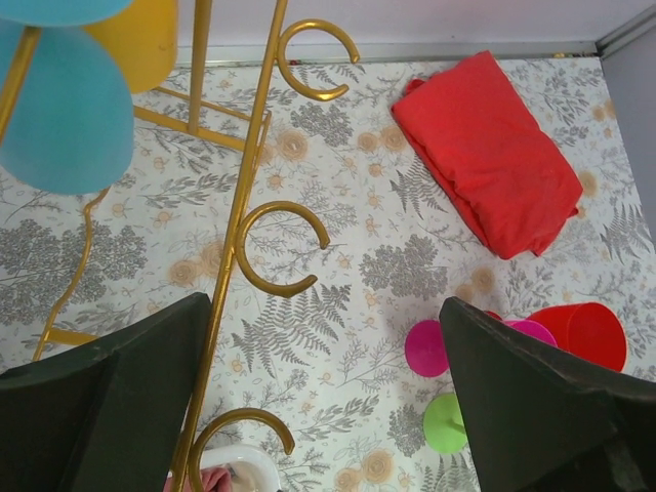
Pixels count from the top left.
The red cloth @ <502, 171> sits 56.3 cm from the camera.
